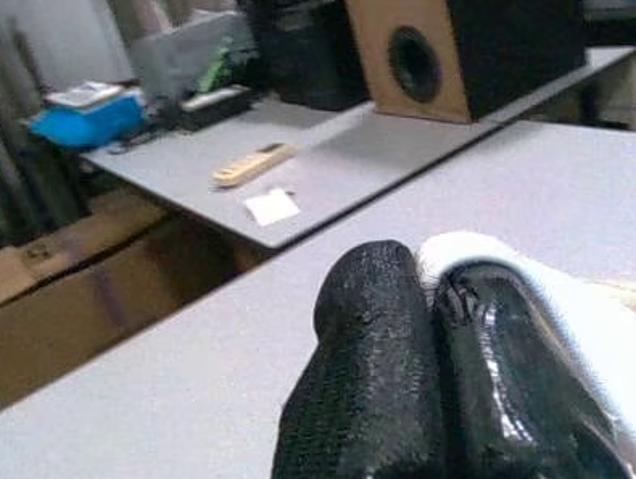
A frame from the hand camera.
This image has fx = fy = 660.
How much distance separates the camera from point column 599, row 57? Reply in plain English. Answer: Depth: 0.970 meters.
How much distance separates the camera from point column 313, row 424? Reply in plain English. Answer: Depth: 0.065 meters.
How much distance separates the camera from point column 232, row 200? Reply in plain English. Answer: Depth: 0.887 meters.
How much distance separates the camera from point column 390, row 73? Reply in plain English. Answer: Depth: 0.977 meters.
